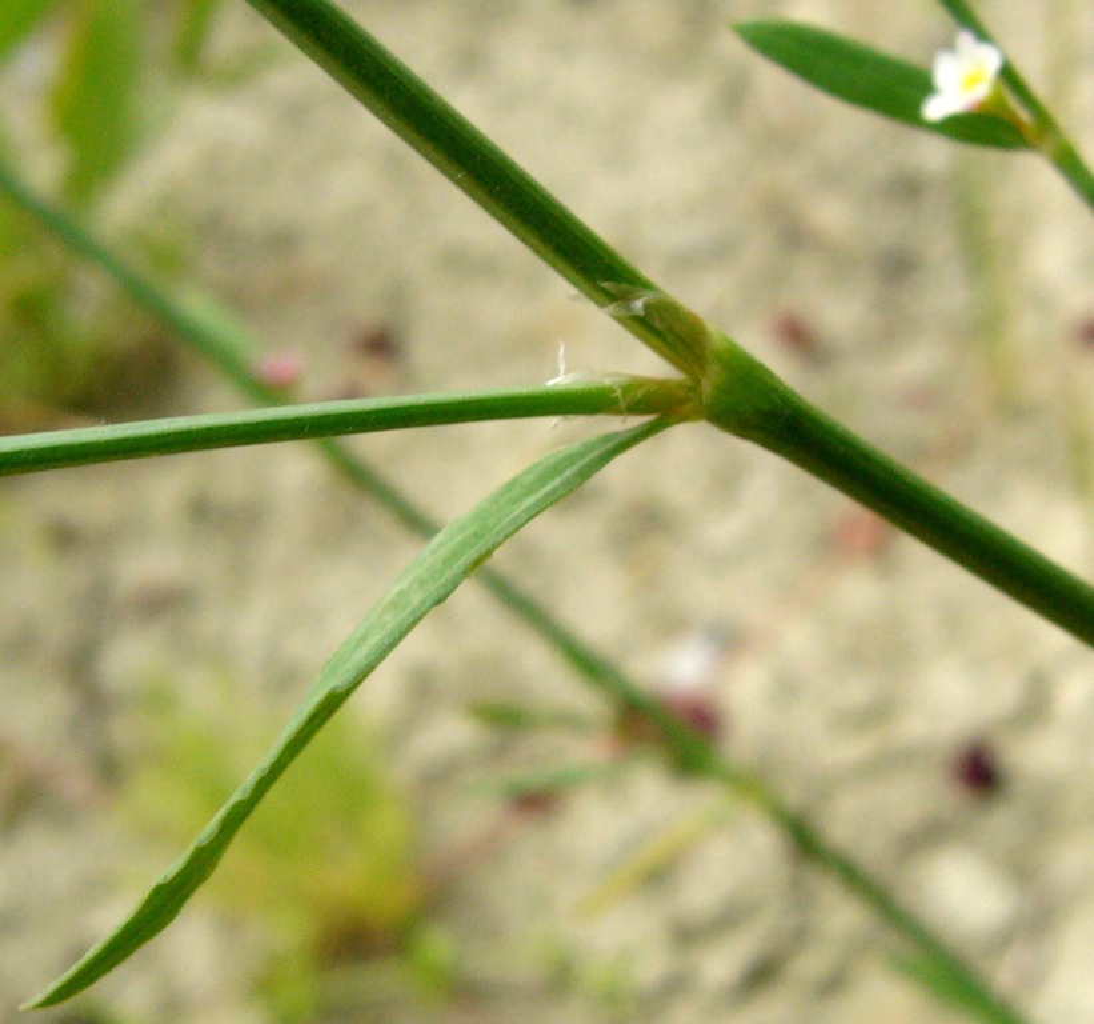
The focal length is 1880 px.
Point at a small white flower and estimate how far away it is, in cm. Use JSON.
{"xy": [962, 78], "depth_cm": 7.3}
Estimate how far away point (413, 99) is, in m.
0.053
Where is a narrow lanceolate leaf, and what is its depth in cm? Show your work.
Location: (352, 671)
Opposite edges: (32, 1007), (656, 420)
Span in pixels = √((656 − 32)² + (1007 − 420)²) = 857 px
Physical span ≈ 2.5 cm
Distance from the camera = focal length × physical span ÷ span in pixels = 1880 × 2.5 ÷ 857 = 5.5 cm
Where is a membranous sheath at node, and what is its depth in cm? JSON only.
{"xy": [665, 326], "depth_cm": 5.6}
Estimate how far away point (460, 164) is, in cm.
5.3
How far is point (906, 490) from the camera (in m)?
0.057
